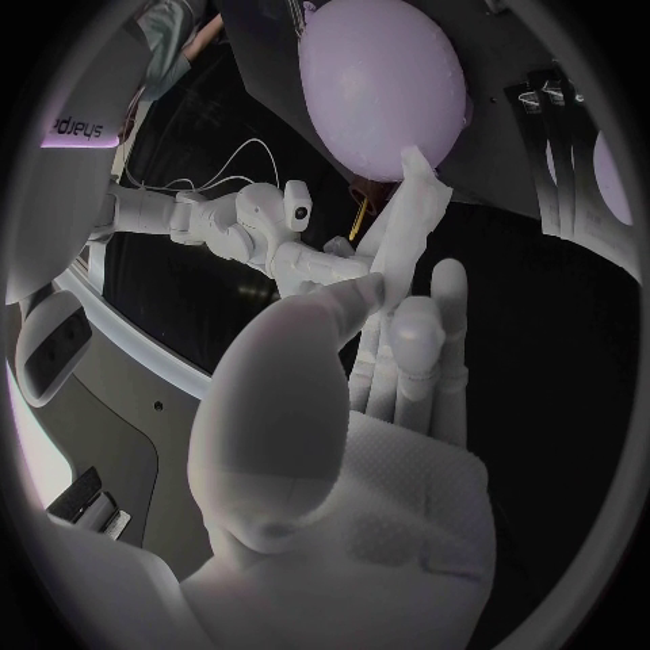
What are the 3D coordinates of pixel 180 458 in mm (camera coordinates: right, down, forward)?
(-988, 712, 877)

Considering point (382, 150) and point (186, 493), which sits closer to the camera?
point (382, 150)

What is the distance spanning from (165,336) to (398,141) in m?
1.798

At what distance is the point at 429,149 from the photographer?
11.9 centimetres

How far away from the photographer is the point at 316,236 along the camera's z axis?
1106 millimetres

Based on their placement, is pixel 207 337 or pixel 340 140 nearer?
pixel 340 140

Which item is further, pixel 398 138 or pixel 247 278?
pixel 247 278

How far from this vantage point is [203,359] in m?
1.335

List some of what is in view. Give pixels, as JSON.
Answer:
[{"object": "mask", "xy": [415, 218]}, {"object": "balloon", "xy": [379, 75]}]

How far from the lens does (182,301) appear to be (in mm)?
1101

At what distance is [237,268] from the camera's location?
1.081 metres

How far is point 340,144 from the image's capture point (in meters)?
0.140

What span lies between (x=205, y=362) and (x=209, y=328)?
11.91 inches

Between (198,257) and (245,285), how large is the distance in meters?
0.366

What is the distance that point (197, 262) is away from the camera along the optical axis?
101.4cm

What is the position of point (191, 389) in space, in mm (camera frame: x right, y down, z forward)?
(-1092, 403, 1207)

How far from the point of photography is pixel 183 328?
1.191 metres
